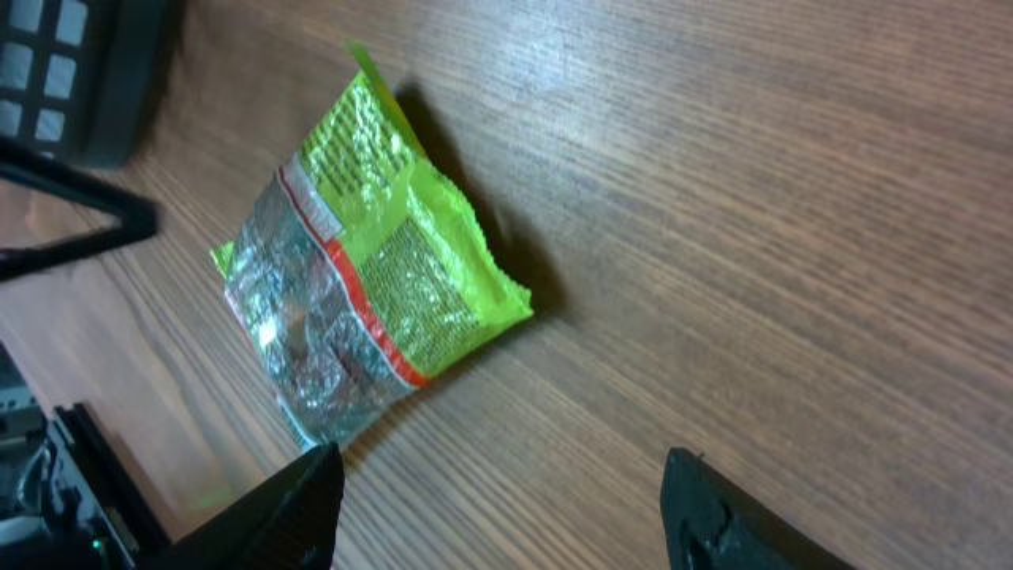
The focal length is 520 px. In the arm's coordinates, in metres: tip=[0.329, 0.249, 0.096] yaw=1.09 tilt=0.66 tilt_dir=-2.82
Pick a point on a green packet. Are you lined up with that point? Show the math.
Green packet: at (371, 292)
Where the gripper would land if it went straight down: (646, 382)
Gap right in the picture ≈ -0.114 m
Gap up in the picture ≈ 0.032 m
Picture right, in the arm's axes = (cos(yaw), sin(yaw)) = (cos(1.09), sin(1.09)) = (0.462, 0.887)
Picture up, in the arm's axes = (-sin(yaw), cos(yaw)) = (-0.887, 0.462)
Move = gap right · picture right + gap up · picture up = -0.114 · (0.462, 0.887) + 0.032 · (-0.887, 0.462) = (-0.081, -0.086) m
New position = tip + move = (0.329, 0.249) + (-0.081, -0.086) = (0.248, 0.163) m
Distance to move = √((-0.081)² + (-0.086)²) = 0.118 m
Lined up (within 0.02 m)? 0.118 ≥ 0.02, so no
